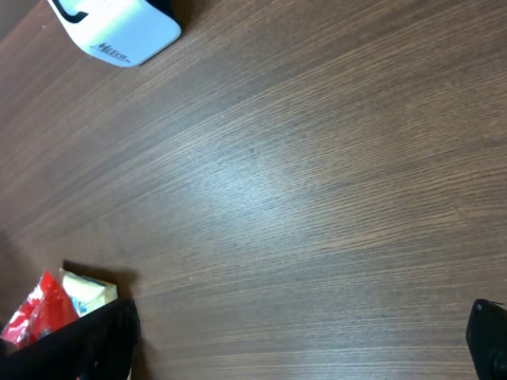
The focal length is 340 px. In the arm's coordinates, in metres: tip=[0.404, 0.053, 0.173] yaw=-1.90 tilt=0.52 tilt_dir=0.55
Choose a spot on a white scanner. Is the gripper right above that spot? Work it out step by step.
White scanner: at (121, 30)
Where the gripper would land: (400, 213)
Gap right in the image ≈ -0.234 m
Gap up in the image ≈ 0.150 m
Image right, in the arm's axes = (cos(yaw), sin(yaw)) = (cos(-1.90), sin(-1.90)) = (-0.323, -0.946)
Image up, in the arm's axes = (-sin(yaw), cos(yaw)) = (0.946, -0.323)
Move = gap right × image right + gap up × image up = -0.234 × (-0.323, -0.946) + 0.150 × (0.946, -0.323) = (0.217, 0.173) m
Target = tip + move = (0.404, 0.053) + (0.217, 0.173) = (0.621, 0.226) m
Length of the move = √(0.217² + 0.173²) = 0.278 m
Lined up (within 0.02 m)? 0.278 ≥ 0.02, so no
